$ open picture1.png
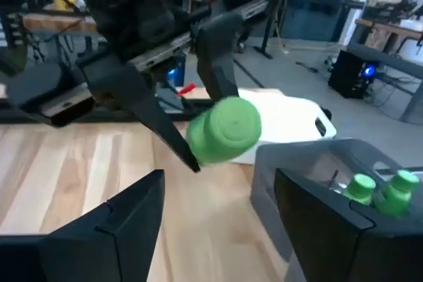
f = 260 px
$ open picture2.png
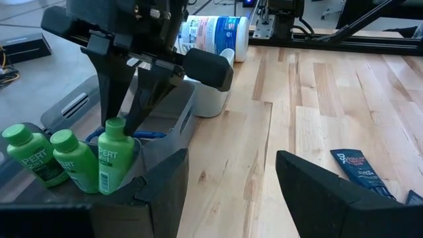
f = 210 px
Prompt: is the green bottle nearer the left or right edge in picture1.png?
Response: right

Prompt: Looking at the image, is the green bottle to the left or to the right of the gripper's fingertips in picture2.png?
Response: left

